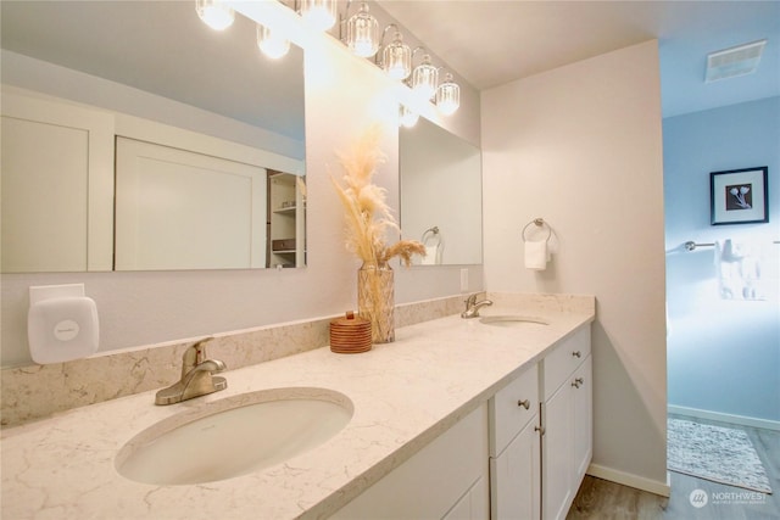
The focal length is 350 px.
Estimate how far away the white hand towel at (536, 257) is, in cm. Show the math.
Endpoints: (536, 241), (536, 270)
Physical size ≈ 15.5 cm
Apparent size = 270 - 241 = 29 px
Depth = focal length · physical size / apparent size = 350 · 15.5 / 29 = 187.1 cm
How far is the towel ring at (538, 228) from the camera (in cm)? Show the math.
Endpoints: (521, 232), (553, 232)
Physical size ≈ 17.7 cm
Apparent size = 553 - 521 = 32 px
Depth = focal length · physical size / apparent size = 350 · 17.7 / 32 = 193.6 cm
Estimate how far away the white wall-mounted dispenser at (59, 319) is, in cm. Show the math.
Endpoints: (63, 284), (63, 362)
Physical size ≈ 14.3 cm
Apparent size = 362 - 284 = 78 px
Depth = focal length · physical size / apparent size = 350 · 14.3 / 78 = 64.2 cm
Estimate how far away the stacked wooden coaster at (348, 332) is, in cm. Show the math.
Endpoints: (329, 332), (372, 332)
Physical size ≈ 13.1 cm
Apparent size = 372 - 329 = 43 px
Depth = focal length · physical size / apparent size = 350 · 13.1 / 43 = 106.6 cm
